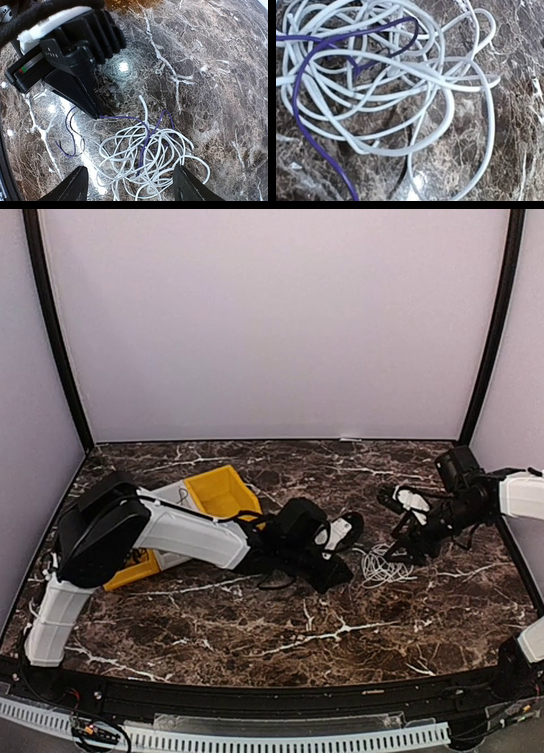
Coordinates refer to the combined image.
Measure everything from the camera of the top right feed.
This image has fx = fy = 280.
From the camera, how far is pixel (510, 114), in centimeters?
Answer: 18.2 cm
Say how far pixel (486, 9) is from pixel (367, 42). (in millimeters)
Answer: 120 mm
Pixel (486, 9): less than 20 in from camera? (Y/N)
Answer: Y
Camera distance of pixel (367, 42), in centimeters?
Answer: 14.5 cm
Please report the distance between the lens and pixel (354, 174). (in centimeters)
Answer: 11.9 cm
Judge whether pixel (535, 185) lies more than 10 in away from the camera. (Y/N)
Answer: N
